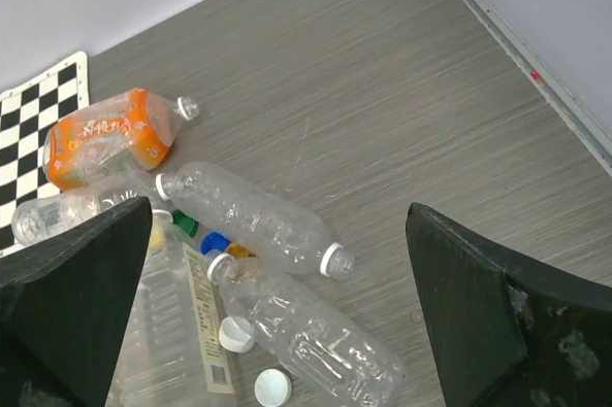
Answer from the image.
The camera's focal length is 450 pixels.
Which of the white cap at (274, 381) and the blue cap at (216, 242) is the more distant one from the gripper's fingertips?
the blue cap
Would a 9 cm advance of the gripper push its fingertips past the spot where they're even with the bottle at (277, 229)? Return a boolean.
false
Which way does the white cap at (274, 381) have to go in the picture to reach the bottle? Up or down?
up
